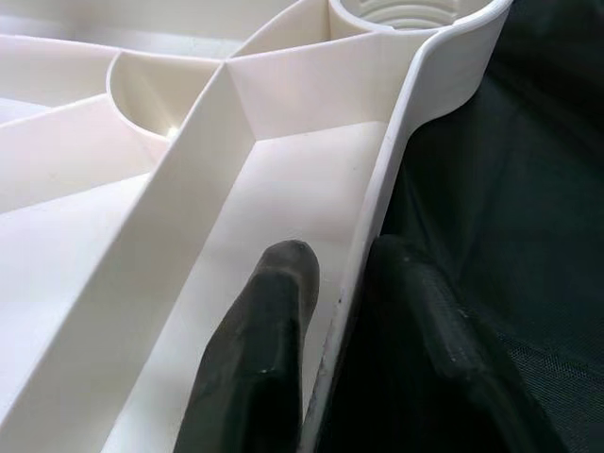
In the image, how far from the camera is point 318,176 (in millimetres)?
151

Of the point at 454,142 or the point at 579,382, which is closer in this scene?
the point at 579,382

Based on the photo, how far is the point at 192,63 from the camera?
0.151 meters

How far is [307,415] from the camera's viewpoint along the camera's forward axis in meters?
0.070

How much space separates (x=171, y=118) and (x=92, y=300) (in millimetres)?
92

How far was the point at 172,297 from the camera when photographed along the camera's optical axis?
5.20 inches

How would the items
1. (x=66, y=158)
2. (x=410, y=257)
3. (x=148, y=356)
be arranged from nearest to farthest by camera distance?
(x=410, y=257) < (x=148, y=356) < (x=66, y=158)

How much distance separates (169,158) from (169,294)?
0.046m

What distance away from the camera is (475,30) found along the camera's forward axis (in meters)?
0.123

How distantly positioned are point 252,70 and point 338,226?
7.0cm

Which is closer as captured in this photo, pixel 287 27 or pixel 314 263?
pixel 314 263

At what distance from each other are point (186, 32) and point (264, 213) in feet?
0.475

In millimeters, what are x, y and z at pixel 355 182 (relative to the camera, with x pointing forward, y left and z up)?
(143, -18, 16)

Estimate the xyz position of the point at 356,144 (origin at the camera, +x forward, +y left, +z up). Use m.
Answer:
(0.155, -0.020, 0.032)

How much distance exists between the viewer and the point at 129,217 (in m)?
0.111

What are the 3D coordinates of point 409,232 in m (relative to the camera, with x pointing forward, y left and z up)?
(0.139, -0.037, -0.003)

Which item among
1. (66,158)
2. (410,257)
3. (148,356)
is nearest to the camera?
(410,257)

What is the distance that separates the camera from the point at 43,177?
0.174 m

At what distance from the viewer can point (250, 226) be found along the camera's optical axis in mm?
145

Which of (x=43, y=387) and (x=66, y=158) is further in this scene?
(x=66, y=158)

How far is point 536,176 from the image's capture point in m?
0.132

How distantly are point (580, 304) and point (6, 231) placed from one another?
0.741 feet

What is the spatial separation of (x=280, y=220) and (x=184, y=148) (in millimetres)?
42
